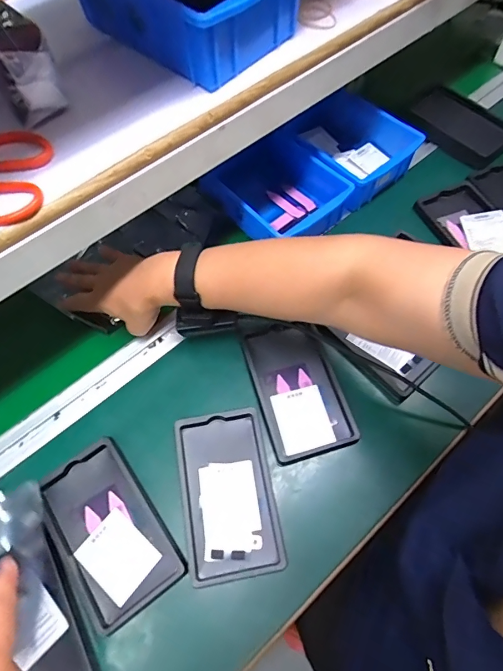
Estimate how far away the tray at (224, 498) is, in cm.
42.9
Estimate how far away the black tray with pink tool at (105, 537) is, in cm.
41.6
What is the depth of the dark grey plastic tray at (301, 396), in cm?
47.7
